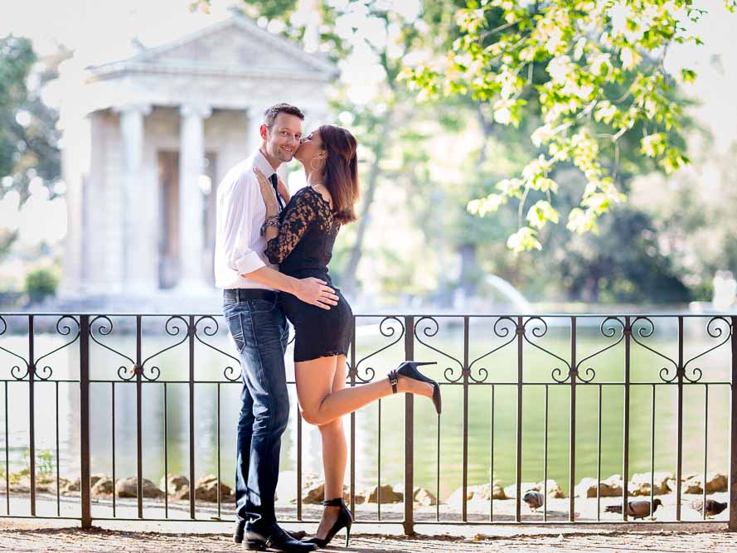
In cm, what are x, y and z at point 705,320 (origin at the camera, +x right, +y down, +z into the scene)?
(1111, 145, 3365)

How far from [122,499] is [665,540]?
3.59 metres

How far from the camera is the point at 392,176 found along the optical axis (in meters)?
34.5

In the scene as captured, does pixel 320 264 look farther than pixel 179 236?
No

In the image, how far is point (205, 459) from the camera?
30.7 feet

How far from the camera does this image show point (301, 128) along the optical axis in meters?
4.61

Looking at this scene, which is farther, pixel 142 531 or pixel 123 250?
pixel 123 250

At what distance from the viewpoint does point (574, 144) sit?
7272 mm

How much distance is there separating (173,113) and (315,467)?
2920 cm

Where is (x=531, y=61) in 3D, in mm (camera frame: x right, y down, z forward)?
(1235, -1624, 7723)

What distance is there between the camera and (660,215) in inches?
1566

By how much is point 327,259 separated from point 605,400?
34.5 ft

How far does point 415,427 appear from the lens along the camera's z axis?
11.7 m

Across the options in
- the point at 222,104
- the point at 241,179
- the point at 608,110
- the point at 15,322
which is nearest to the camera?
the point at 241,179

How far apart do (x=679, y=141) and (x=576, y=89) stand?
2023 centimetres

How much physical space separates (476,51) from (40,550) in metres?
4.39

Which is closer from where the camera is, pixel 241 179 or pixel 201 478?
pixel 241 179

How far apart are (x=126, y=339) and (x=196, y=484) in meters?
19.0

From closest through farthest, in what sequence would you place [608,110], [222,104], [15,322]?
1. [608,110]
2. [15,322]
3. [222,104]

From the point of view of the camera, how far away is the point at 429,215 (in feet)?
138

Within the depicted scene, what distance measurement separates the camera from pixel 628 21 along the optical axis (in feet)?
23.4

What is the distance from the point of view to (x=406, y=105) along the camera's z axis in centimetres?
3359

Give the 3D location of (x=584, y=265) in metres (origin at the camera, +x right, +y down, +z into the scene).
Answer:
(8.52, -0.43, 40.36)
